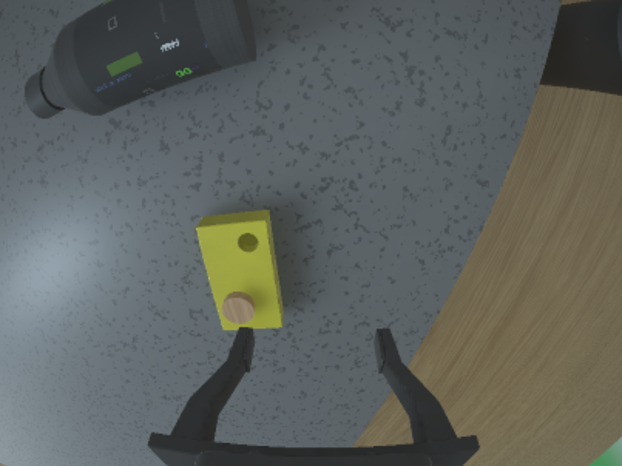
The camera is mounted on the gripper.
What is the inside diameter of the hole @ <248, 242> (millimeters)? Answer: 13
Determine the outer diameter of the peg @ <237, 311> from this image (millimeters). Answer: 21
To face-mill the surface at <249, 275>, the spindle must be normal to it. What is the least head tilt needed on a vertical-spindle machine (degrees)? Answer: 0
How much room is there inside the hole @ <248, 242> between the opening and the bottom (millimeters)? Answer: 9
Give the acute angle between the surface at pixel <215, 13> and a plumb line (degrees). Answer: 74
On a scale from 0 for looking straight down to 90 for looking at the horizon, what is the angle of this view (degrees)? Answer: 24
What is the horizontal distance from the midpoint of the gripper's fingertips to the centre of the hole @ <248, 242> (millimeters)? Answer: 40
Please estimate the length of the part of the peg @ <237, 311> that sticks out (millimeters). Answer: 7
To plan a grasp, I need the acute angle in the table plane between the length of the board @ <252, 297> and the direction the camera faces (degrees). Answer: 0
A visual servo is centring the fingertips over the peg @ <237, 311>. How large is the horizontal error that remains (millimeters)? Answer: 55
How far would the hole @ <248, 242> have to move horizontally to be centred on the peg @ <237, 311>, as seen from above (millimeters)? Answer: 46
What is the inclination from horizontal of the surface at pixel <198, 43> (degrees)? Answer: 39
